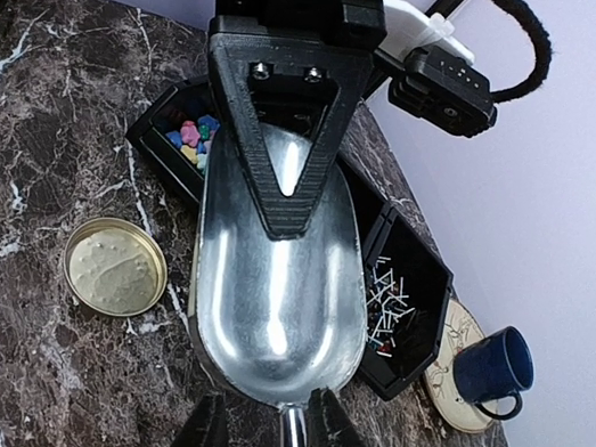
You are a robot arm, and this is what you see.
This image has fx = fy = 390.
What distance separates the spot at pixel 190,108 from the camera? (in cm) Approximately 38.7 cm.
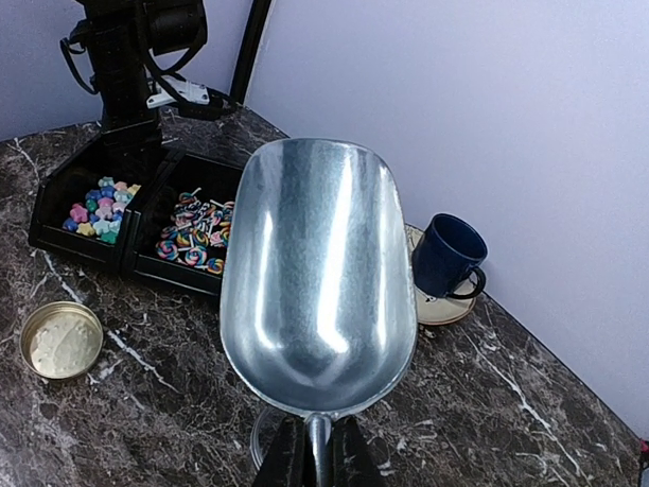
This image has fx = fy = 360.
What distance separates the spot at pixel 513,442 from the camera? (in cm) Approximately 35.1 cm.
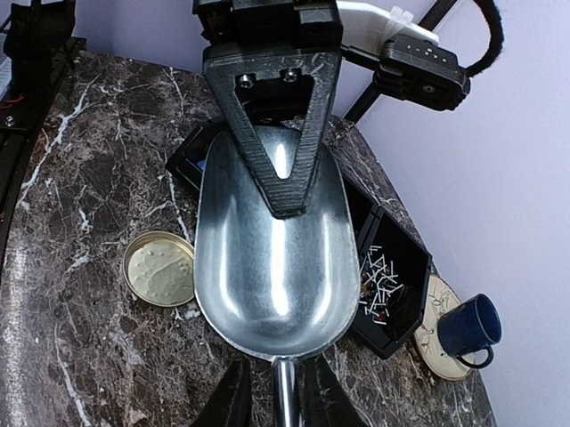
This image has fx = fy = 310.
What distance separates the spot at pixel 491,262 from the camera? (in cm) Approximately 49.9 cm.
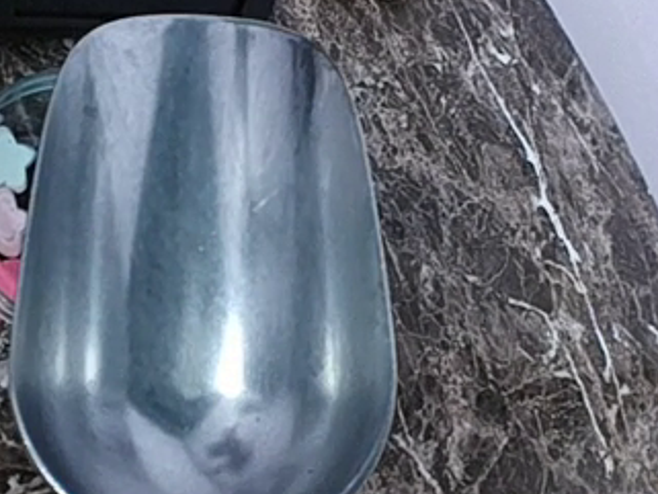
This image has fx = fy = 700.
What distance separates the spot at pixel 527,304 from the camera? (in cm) Approximately 41.5 cm.
